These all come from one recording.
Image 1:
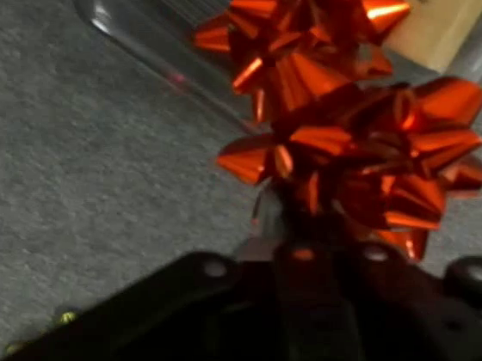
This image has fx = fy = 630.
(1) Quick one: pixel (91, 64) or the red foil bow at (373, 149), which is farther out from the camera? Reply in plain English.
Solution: It would be pixel (91, 64).
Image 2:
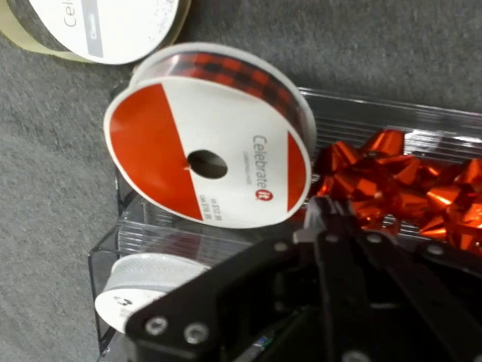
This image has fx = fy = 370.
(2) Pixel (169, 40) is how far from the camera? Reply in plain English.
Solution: It's roughly 189 mm from the lens.
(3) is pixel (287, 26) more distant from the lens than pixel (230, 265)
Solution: yes
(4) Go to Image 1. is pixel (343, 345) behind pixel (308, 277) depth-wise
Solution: no
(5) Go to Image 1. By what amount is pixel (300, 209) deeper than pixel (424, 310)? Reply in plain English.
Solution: I'd say 49 mm.
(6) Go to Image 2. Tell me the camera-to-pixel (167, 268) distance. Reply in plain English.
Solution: It's 175 mm away.
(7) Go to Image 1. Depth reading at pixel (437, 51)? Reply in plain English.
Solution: The camera is 213 mm from pixel (437, 51).
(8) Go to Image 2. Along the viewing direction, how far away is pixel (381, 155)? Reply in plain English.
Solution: Close to 176 mm.
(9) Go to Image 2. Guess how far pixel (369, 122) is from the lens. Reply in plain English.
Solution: 193 mm, roughly.
